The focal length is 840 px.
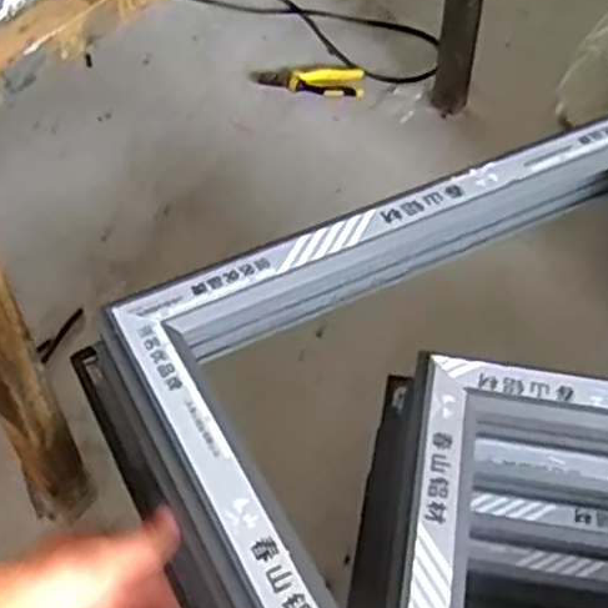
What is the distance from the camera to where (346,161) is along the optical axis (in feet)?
4.705

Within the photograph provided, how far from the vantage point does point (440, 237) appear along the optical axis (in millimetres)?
669

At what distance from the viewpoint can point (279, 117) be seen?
148.3cm

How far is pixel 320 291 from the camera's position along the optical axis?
2.100 ft

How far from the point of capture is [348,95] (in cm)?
150.8

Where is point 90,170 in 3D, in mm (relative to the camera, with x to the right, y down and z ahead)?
(-352, -220, 1382)

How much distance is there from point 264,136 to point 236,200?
149 mm

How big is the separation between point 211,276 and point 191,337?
47mm

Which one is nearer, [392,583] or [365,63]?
[392,583]

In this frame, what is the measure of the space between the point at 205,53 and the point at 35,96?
0.321 meters

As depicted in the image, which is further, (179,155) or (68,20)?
(179,155)

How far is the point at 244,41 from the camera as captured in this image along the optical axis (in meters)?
1.596

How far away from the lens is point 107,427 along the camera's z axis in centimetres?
60.2

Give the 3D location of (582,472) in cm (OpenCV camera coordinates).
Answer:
(22.2, 13.4, 66.6)

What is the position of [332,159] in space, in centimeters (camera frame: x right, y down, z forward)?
(4.9, -24.6, 143.4)

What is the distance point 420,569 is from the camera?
1.736 ft

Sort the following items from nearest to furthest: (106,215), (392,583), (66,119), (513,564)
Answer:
(392,583)
(513,564)
(106,215)
(66,119)

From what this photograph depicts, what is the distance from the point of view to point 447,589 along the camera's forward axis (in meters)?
0.520

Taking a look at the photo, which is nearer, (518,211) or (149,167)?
(518,211)

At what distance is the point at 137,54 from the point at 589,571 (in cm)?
120.9

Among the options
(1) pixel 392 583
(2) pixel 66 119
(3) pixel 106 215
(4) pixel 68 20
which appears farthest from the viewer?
(2) pixel 66 119

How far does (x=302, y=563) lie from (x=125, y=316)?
0.698 ft

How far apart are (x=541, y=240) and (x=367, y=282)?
2.302 feet
